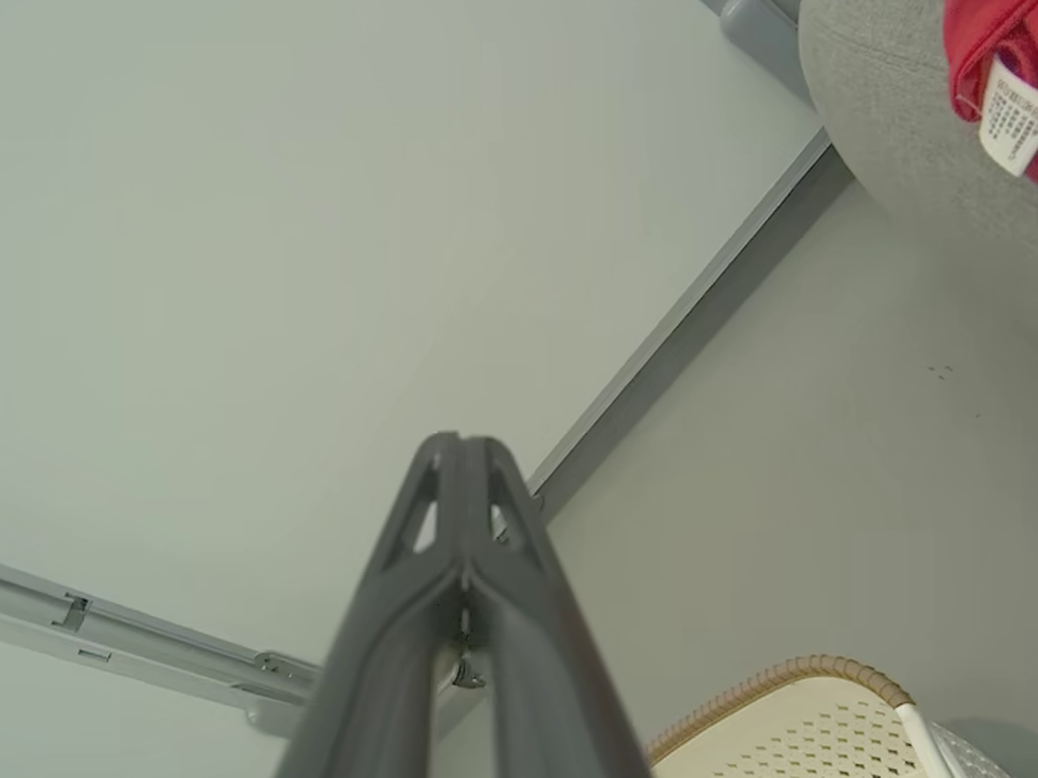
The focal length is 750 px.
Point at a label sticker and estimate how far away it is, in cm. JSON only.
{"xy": [1017, 112], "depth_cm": 22.0}
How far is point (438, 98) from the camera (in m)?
0.68
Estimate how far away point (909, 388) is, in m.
0.60
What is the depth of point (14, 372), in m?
0.81
